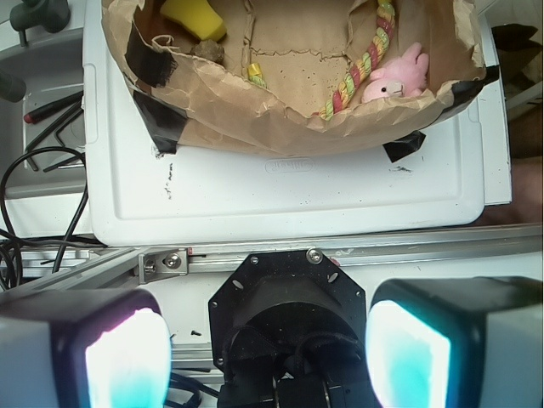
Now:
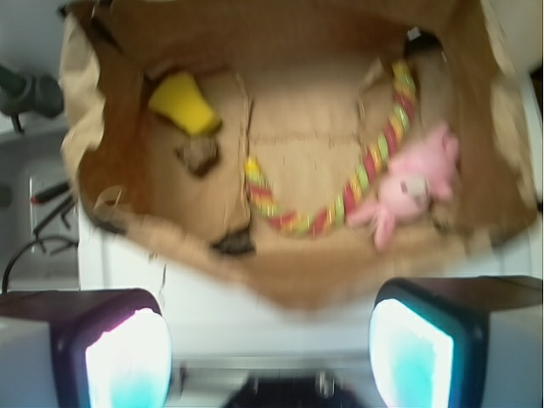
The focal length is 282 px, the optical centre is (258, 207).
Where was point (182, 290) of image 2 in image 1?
[187, 183]
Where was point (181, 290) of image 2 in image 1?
[187, 183]
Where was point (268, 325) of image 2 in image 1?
[264, 213]
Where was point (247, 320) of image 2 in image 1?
[247, 209]
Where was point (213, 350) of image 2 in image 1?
[216, 235]
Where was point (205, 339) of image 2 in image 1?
[208, 226]
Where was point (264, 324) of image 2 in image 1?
[261, 212]
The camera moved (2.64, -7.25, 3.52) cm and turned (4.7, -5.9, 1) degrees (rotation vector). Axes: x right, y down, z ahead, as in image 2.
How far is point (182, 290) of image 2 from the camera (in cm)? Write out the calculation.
Same point in image 1: (187, 183)
Lens distortion: small
Without the rotation = (187, 183) rotated by (-4.7, 5.9, -1) degrees = (217, 207)
Parallax in y = 207 - 290 = -83 px
Pixels from centre = 207 - 207 = 0 px
Depth = (focal length * move down - pixels from centre * move ahead) / parallax = (282 * (-7.25) - 0 * 3.52) / (-83) = (-2044.5 - 0) / (-83) = -2044.5 / (-83) = 24.6 cm
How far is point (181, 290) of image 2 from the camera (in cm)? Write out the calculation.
Same point in image 1: (187, 183)
Lens distortion: small
Without the rotation = (187, 183) rotated by (-4.7, 5.9, -1) degrees = (217, 207)
Parallax in y = 207 - 290 = -83 px
Pixels from centre = 207 - 207 = 0 px
Depth = (focal length * move down - pixels from centre * move ahead) / parallax = (282 * (-7.25) - 0 * 3.52) / (-83) = (-2044.5 - 0) / (-83) = -2044.5 / (-83) = 24.6 cm
